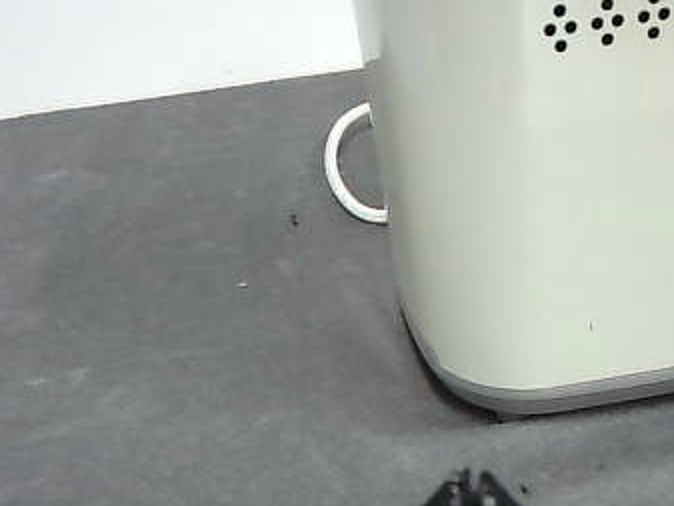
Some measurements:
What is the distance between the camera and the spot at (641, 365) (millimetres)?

It's roughly 309 millimetres from the lens.

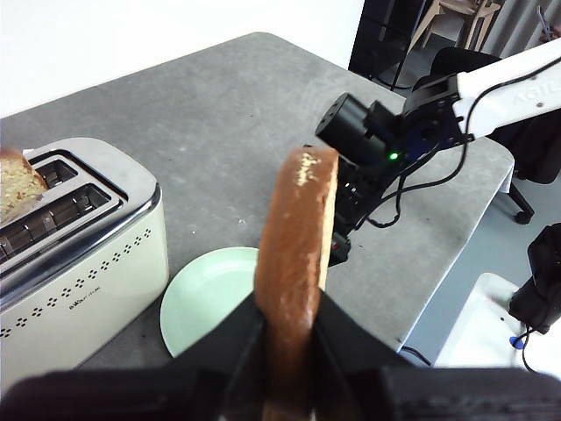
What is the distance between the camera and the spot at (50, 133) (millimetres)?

It's roughly 737 millimetres from the lens.

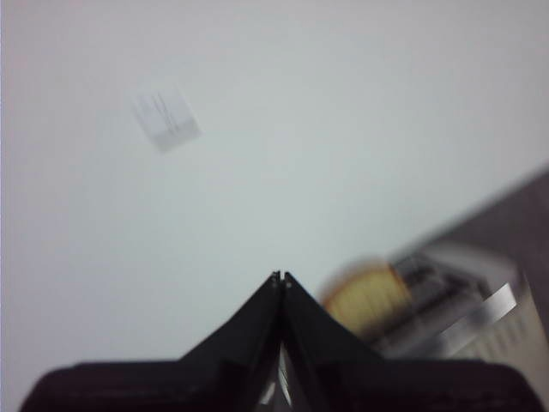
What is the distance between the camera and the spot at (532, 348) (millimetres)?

It's roughly 424 millimetres from the lens.

